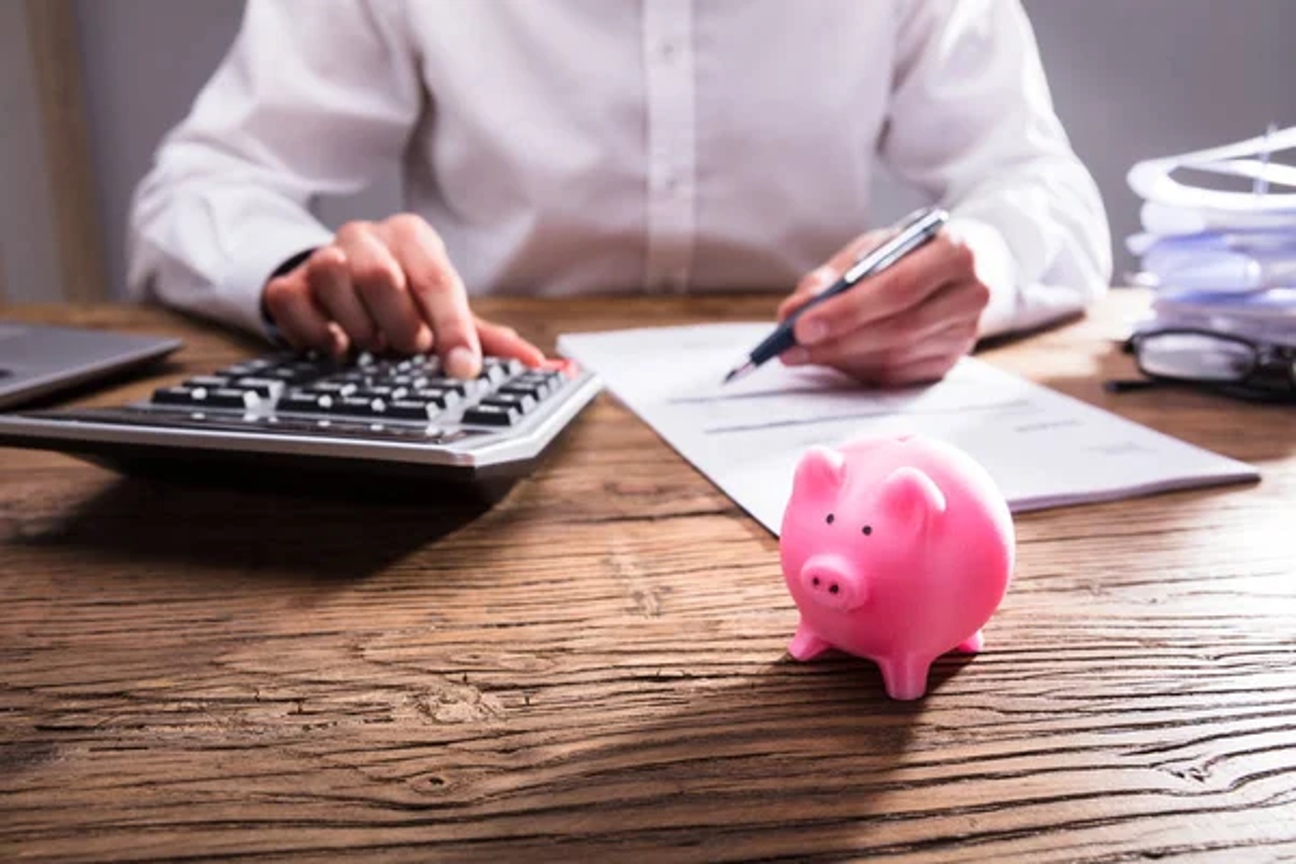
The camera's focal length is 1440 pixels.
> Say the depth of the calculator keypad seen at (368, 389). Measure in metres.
About 0.544 metres
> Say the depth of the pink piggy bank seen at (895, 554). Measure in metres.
About 0.391 metres
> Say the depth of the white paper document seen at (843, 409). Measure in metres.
About 0.610 metres
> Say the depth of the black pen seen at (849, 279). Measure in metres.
About 0.641 metres
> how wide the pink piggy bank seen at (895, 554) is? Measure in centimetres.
About 7.2 centimetres
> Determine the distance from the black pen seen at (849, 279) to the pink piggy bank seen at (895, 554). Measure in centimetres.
About 27.0 centimetres
